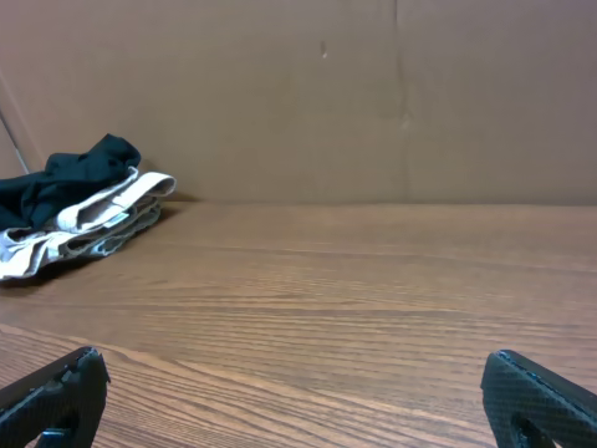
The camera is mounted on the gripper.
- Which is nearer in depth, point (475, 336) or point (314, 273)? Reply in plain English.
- Point (475, 336), it seems.
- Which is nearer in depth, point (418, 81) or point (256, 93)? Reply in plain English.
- Point (418, 81), it seems.
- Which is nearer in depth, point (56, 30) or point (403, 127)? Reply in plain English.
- Point (403, 127), it seems.
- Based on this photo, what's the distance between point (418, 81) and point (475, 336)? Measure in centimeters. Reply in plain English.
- My estimate is 34.0 centimetres.
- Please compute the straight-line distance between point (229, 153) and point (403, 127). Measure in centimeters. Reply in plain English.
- 29.9 centimetres
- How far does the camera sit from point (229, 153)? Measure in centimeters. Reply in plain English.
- Its depth is about 70.2 centimetres.
